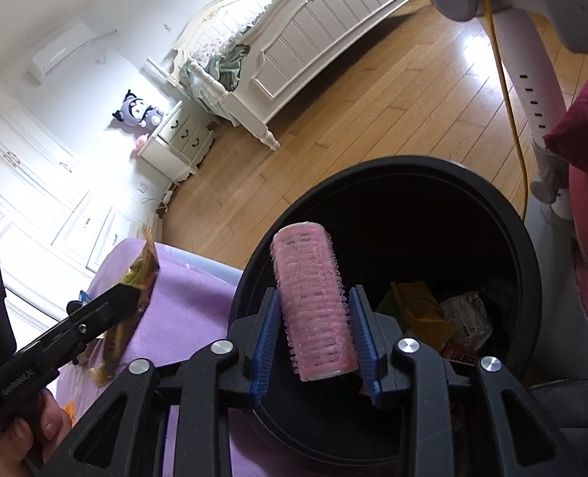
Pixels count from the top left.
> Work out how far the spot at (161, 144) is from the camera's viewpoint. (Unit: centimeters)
~235 centimeters.
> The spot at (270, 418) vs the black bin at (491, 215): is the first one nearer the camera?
No.
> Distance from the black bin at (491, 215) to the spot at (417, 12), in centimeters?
~239 centimeters.
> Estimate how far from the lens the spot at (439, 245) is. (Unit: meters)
~0.30 meters.
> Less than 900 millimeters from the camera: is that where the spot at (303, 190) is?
No.
